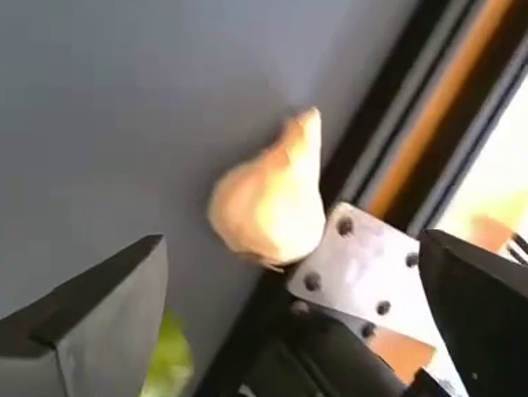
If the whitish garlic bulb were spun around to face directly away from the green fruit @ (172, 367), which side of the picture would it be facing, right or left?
right

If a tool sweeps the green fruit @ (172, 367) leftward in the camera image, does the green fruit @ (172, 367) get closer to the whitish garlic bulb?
no

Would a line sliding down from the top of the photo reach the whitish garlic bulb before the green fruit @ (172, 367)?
yes

